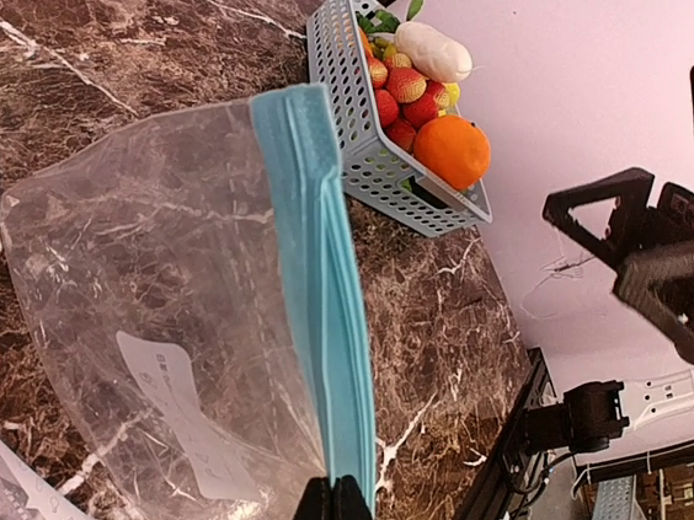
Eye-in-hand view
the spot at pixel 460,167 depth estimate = 14.9 in
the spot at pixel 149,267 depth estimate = 8.9 in
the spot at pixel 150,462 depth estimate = 7.3 in
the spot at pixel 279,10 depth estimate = 18.1 in
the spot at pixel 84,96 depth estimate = 8.9 in
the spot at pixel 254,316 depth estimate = 10.8 in
